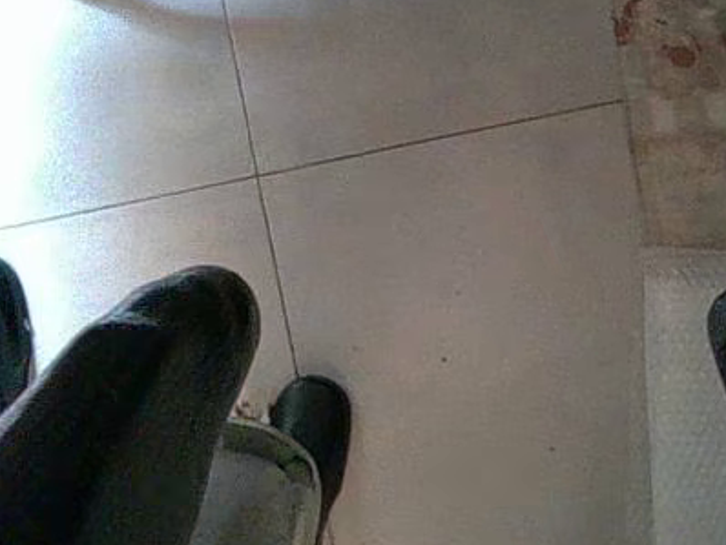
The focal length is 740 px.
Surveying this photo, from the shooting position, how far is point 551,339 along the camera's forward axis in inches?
25.19

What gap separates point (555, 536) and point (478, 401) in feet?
0.46

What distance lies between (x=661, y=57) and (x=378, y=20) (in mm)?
257

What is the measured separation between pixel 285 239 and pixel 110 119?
0.604 ft

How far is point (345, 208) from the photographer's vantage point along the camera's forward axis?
64.2cm

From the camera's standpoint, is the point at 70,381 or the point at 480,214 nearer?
the point at 70,381

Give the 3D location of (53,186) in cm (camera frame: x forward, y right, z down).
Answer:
(65.0, -26.5, -7.4)

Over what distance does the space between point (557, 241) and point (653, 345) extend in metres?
0.13

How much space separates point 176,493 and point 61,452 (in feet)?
0.06

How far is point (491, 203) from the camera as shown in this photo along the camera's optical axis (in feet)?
2.10

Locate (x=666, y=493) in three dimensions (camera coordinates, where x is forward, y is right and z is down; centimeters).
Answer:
(63.9, 27.1, 19.7)

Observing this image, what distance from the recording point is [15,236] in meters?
0.65

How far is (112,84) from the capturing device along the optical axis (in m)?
0.65

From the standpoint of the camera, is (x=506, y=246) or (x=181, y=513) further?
(x=506, y=246)

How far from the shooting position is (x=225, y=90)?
643mm

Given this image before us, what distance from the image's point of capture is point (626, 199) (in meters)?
0.64

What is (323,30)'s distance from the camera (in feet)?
2.10

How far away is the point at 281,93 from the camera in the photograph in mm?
641

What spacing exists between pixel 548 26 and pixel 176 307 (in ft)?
2.04

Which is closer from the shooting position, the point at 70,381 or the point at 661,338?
the point at 70,381

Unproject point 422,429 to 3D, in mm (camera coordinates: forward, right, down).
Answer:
(647, 53, 137)
